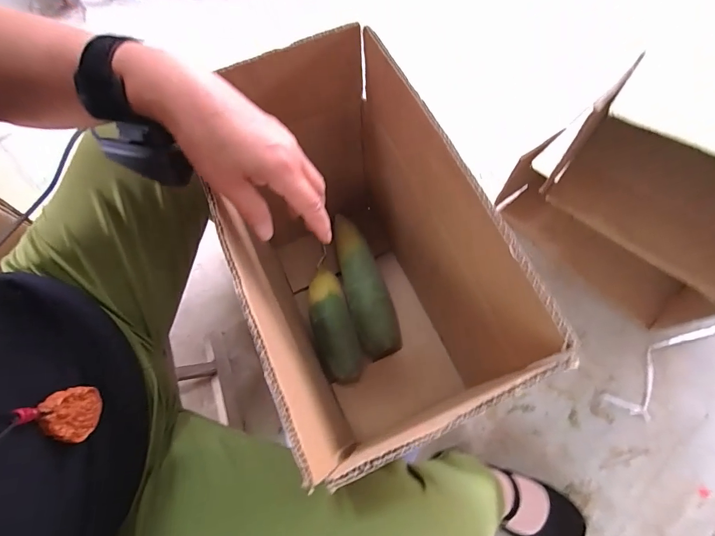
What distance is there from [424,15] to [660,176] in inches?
42.66

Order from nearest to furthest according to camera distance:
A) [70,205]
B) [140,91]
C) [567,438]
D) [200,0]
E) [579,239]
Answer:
[140,91]
[70,205]
[567,438]
[579,239]
[200,0]

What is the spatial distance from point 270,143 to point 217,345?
55.6 centimetres

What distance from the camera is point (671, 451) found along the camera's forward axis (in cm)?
64.5

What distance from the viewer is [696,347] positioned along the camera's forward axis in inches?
27.41

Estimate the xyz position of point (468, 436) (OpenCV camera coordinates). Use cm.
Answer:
(18.9, 28.8, 66.9)

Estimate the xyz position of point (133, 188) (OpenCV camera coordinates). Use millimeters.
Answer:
(-226, -80, 395)

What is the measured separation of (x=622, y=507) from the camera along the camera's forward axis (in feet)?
2.031

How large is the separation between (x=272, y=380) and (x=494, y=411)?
0.541 m

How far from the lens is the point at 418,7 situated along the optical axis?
1336mm

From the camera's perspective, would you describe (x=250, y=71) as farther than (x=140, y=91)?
Yes

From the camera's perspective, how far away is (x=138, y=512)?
13.05 inches

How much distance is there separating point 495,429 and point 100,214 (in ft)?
2.138

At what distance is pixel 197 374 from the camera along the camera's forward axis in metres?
0.673

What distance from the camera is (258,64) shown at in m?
0.362

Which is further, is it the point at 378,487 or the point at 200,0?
the point at 200,0

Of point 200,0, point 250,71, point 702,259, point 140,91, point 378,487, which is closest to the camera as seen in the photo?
point 140,91

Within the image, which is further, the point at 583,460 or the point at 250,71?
the point at 583,460

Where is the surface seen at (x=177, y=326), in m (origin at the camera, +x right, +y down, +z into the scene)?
(-0.351, 0.115, 0.763)

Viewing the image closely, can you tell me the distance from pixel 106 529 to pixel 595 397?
0.716 meters

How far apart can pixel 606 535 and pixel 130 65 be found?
0.841m

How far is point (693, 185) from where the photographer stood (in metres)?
0.578

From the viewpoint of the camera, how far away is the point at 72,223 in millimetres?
403
